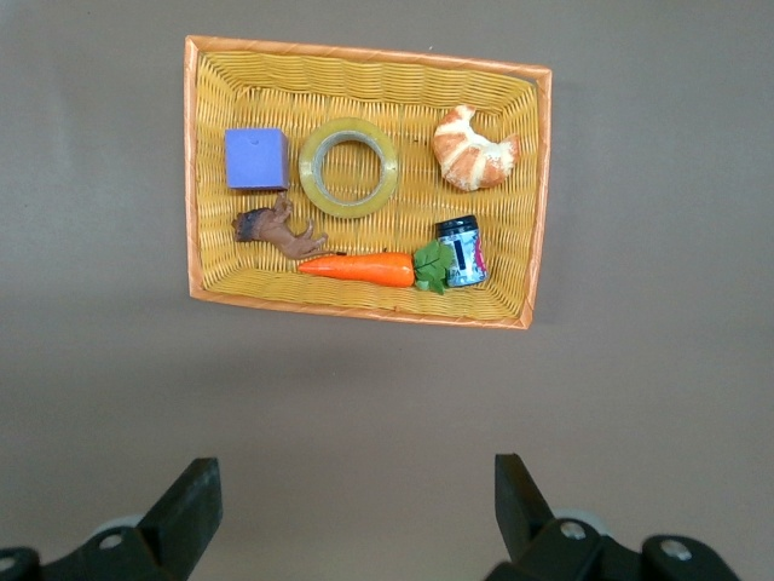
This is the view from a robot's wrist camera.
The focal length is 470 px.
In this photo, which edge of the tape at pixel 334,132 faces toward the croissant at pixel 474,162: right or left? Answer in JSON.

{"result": "right"}

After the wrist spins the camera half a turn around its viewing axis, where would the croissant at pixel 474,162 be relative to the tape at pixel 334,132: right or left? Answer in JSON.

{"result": "left"}

